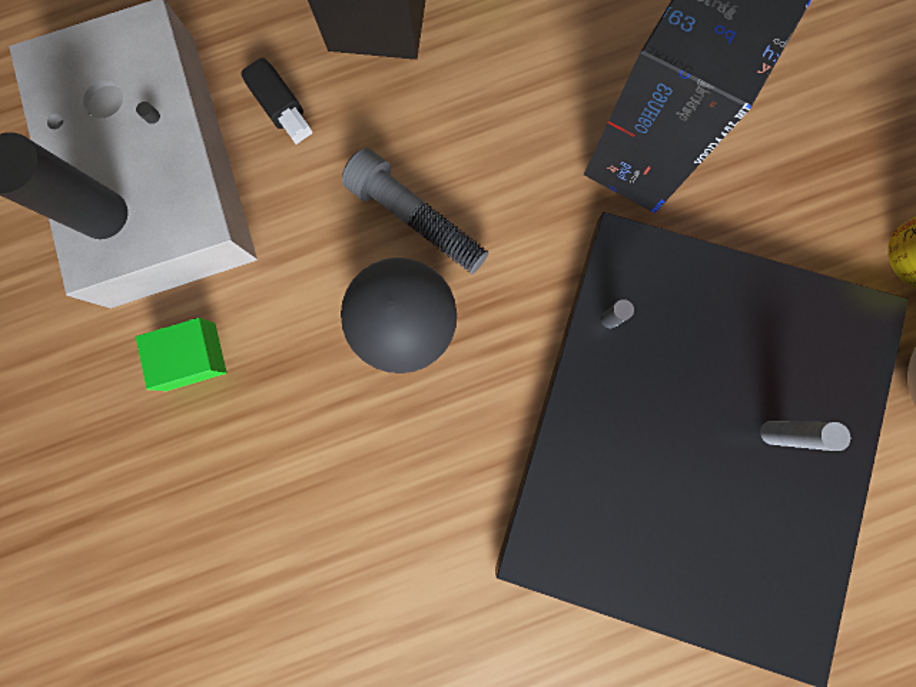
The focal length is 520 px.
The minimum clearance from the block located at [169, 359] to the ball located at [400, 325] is 7.3cm.
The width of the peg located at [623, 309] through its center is 1.0cm.
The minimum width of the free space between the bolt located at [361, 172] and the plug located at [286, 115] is 3.7cm.
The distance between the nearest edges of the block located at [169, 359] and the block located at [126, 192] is 2.6cm.
